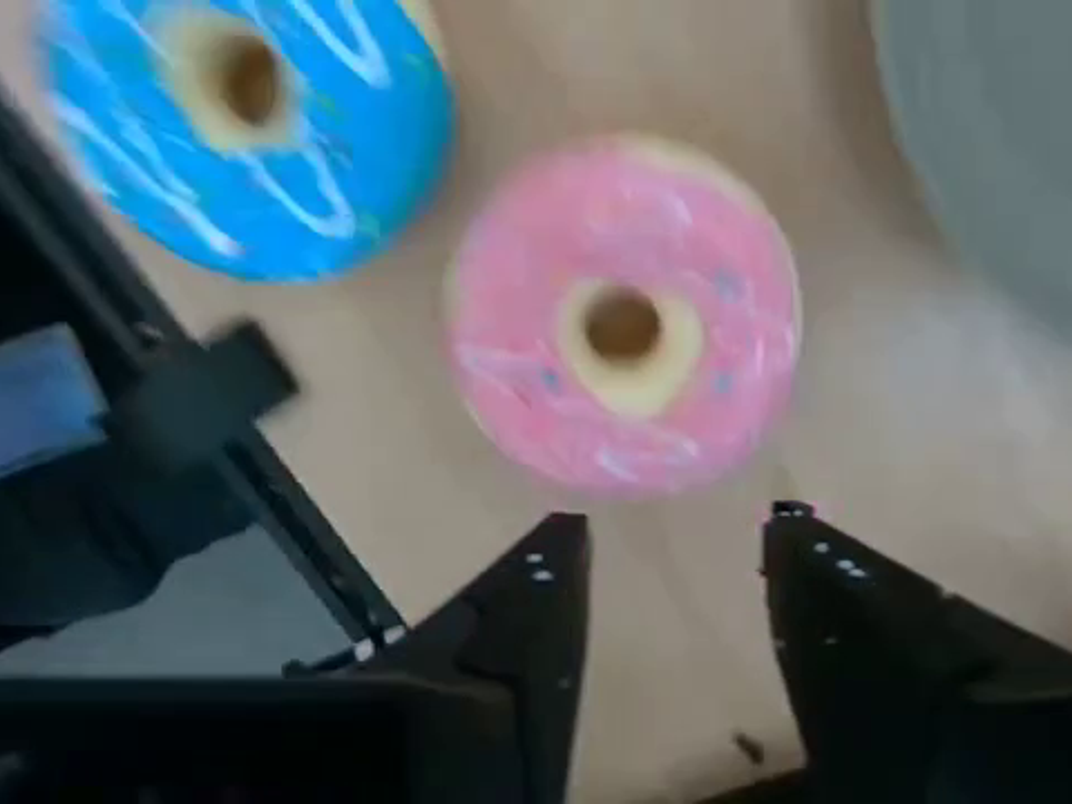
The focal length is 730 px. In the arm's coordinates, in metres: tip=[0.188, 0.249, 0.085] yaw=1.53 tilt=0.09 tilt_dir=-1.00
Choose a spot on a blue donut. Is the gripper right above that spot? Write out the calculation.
Blue donut: pixel (273, 213)
Where the gripper would land: (672, 368)
Gap right in the image ≈ -0.086 m
Gap up in the image ≈ 0.038 m
Image right, in the arm's axes = (cos(yaw), sin(yaw)) = (cos(1.53), sin(1.53)) = (0.041, 0.999)
Image up, in the arm's axes = (-sin(yaw), cos(yaw)) = (-0.999, 0.041)
Move = gap right × image right + gap up × image up = -0.086 × (0.041, 0.999) + 0.038 × (-0.999, 0.041) = (-0.041, -0.084) m
New position = tip + move = (0.188, 0.249) + (-0.041, -0.084) = (0.147, 0.165) m
Length of the move = √((-0.041)² + (-0.084)²) = 0.093 m
Lined up (within 0.02 m)? 0.093 ≥ 0.02, so no
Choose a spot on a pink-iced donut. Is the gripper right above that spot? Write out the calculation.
Pink-iced donut: pixel (626, 304)
Where the gripper would land: (672, 368)
Gap right in the image ≈ -0.012 m
Gap up in the image ≈ 0.014 m
Image right, in the arm's axes = (cos(yaw), sin(yaw)) = (cos(1.53), sin(1.53)) = (0.041, 0.999)
Image up, in the arm's axes = (-sin(yaw), cos(yaw)) = (-0.999, 0.041)
Move = gap right × image right + gap up × image up = -0.012 × (0.041, 0.999) + 0.014 × (-0.999, 0.041) = (-0.014, -0.011) m
New position = tip + move = (0.188, 0.249) + (-0.014, -0.011) = (0.174, 0.238) m
Length of the move = √((-0.014)² + (-0.011)²) = 0.018 m
Lined up (within 0.02 m)? 0.018 < 0.02, so yes
